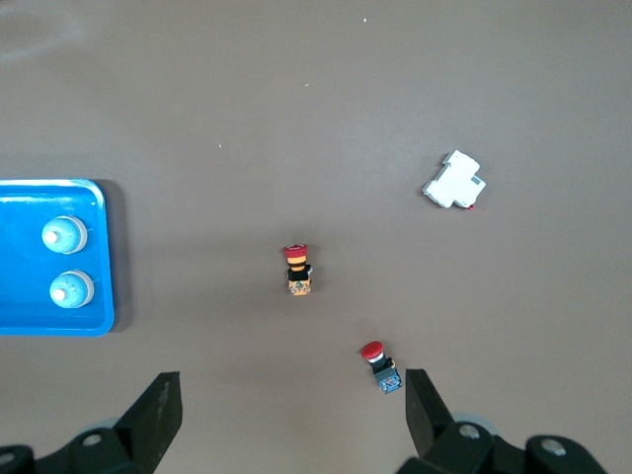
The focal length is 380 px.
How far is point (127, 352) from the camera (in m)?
0.68
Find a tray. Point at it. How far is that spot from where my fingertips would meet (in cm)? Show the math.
Where the fingertips would meet: pixel (293, 377), depth: about 16.4 cm
Tray: pixel (30, 201), depth: about 64.2 cm
Forward = object depth - fingertip depth = 64.2 - 16.4 = 47.8 cm
Right of the fingertips: about -47.8 cm
Down from the fingertips: about -12.2 cm
Distance = sqrt(forward^2 + right^2 + down^2) = sqrt(47.8^2 + (-47.8)^2 + (-12.2)^2) = 68.7 cm
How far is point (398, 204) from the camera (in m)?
0.60
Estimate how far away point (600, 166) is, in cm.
57.3
